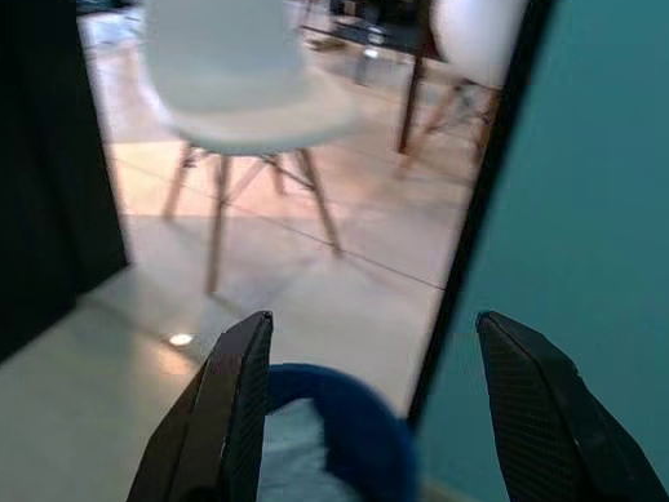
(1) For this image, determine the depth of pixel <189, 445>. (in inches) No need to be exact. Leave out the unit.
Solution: 3
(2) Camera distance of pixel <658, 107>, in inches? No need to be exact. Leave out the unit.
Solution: 17
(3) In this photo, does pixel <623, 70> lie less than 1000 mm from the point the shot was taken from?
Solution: Yes.
